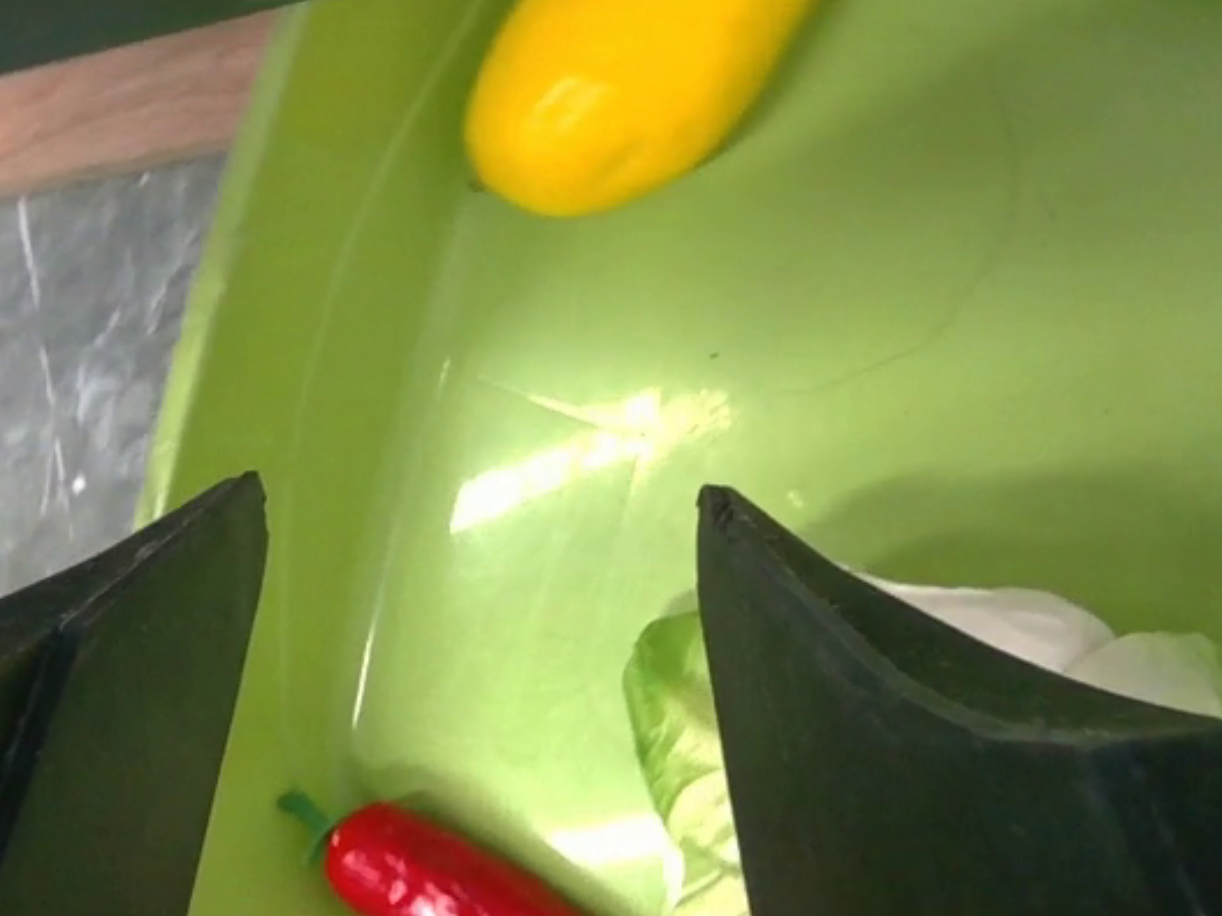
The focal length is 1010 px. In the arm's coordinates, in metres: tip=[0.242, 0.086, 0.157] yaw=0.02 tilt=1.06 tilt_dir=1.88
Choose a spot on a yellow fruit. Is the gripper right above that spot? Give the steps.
Yellow fruit: pixel (657, 17)
Going straight down, the gripper lands at: (725, 500)
Offset right in the picture ≈ 0.003 m
Offset up in the picture ≈ 0.110 m
Picture right, in the arm's axes = (cos(yaw), sin(yaw)) = (cos(0.02), sin(0.02)) = (1.000, 0.020)
Picture up, in the arm's axes = (-sin(yaw), cos(yaw)) = (-0.020, 1.000)
Move = offset right × picture right + offset up × picture up = 0.003 × (1.000, 0.020) + 0.110 × (-0.020, 1.000) = (0.001, 0.110) m
Target = tip + move = (0.242, 0.086) + (0.001, 0.110) = (0.243, 0.196) m
Distance to move = √(0.001² + 0.110²) = 0.110 m
Lined up (within 0.02 m)? 0.110 ≥ 0.02, so no
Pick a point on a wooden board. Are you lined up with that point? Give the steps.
Wooden board: pixel (124, 110)
Going straight down, the gripper lands at: (725, 500)
Offset right in the picture ≈ -0.226 m
Offset up in the picture ≈ 0.147 m
Picture right, in the arm's axes = (cos(yaw), sin(yaw)) = (cos(0.02), sin(0.02)) = (1.000, 0.020)
Picture up, in the arm's axes = (-sin(yaw), cos(yaw)) = (-0.020, 1.000)
Move = offset right × picture right + offset up × picture up = -0.226 × (1.000, 0.020) + 0.147 × (-0.020, 1.000) = (-0.229, 0.142) m
Target = tip + move = (0.242, 0.086) + (-0.229, 0.142) = (0.013, 0.228) m
Distance to move = √((-0.229)² + 0.142²) = 0.269 m
Lined up (within 0.02 m)? 0.269 ≥ 0.02, so no
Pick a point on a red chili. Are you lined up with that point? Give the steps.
Red chili: pixel (411, 875)
Going straight down, the gripper lands at: (725, 500)
Offset right in the picture ≈ -0.082 m
Offset up in the picture ≈ -0.101 m
Picture right, in the arm's axes = (cos(yaw), sin(yaw)) = (cos(0.02), sin(0.02)) = (1.000, 0.020)
Picture up, in the arm's axes = (-sin(yaw), cos(yaw)) = (-0.020, 1.000)
Move = offset right × picture right + offset up × picture up = -0.082 × (1.000, 0.020) + (-0.101) × (-0.020, 1.000) = (-0.080, -0.103) m
Target = tip + move = (0.242, 0.086) + (-0.080, -0.103) = (0.162, -0.017) m
Distance to move = √((-0.080)² + (-0.103)²) = 0.130 m
Lined up (within 0.02 m)? 0.130 ≥ 0.02, so no
